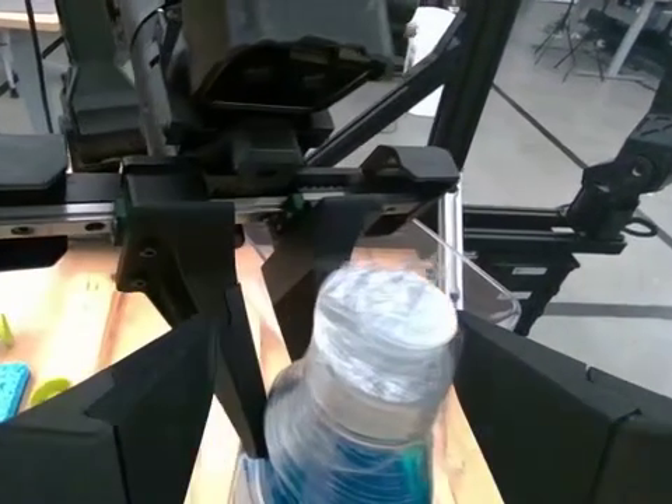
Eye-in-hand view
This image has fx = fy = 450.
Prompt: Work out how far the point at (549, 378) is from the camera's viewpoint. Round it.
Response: Somewhere near 3 in.

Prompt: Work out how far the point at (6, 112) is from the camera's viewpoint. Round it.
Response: Somewhere near 95 in.

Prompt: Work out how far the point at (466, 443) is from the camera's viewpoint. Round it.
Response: Somewhere near 15 in.

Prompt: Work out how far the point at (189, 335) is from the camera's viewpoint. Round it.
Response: Somewhere near 3 in.

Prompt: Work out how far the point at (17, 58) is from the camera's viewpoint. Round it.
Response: Somewhere near 100 in.

